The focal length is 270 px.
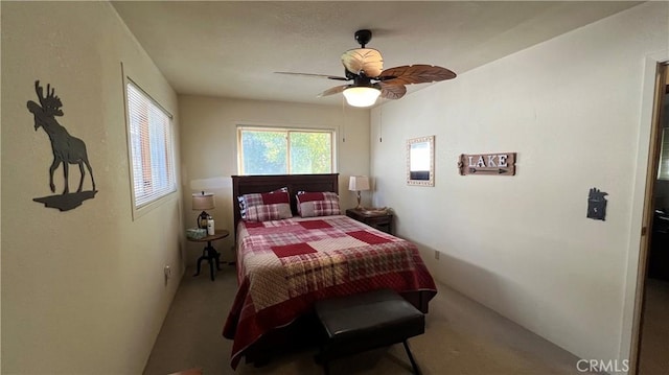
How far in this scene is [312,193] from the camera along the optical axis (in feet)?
12.7

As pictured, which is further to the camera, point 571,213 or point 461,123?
point 461,123

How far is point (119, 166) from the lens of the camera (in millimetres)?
1664

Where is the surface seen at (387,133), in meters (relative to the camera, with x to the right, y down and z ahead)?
(0.81, -0.83, 4.19)

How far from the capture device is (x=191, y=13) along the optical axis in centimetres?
168

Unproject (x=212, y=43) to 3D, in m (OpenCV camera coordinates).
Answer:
(-0.94, -1.11, 2.10)

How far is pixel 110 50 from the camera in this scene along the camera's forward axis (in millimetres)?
1580

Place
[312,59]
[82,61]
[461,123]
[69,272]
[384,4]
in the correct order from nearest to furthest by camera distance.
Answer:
[69,272] → [82,61] → [384,4] → [312,59] → [461,123]

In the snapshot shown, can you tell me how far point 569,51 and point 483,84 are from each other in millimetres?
709

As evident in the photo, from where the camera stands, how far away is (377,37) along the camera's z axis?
6.69 ft

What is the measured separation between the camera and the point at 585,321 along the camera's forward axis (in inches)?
76.8

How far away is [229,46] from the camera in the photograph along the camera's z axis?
7.08ft

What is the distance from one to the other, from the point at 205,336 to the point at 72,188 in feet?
5.59

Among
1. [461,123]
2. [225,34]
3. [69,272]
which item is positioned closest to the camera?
[69,272]

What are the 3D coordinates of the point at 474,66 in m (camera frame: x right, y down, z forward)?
(1.36, -1.18, 2.66)

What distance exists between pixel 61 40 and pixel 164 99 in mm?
1970

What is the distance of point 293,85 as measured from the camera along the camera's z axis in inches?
127

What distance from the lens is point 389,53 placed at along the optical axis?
2332 millimetres

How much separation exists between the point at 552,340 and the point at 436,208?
156 cm

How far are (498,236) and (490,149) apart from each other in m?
0.82

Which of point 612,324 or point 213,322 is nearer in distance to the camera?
point 612,324

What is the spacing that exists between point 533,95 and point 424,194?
5.14ft

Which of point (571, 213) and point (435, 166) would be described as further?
point (435, 166)
